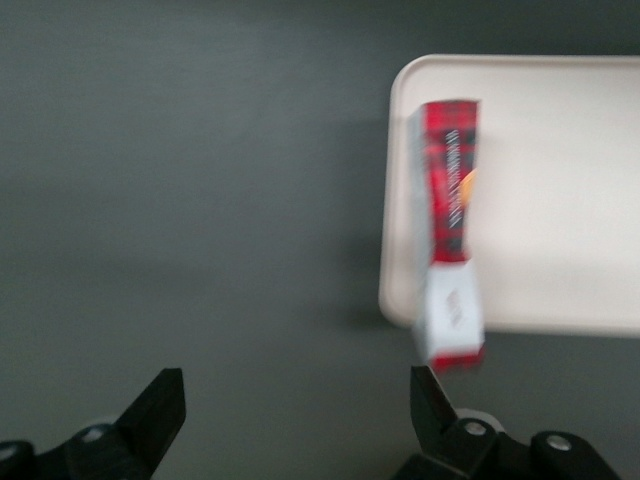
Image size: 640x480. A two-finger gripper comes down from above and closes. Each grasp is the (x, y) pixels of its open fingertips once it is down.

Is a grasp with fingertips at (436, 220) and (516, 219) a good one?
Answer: No

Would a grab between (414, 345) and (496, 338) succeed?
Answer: No

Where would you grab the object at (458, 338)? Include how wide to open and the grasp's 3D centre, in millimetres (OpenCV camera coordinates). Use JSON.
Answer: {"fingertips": [[410, 235], [468, 232]], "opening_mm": 50, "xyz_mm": [101, -10, 335]}

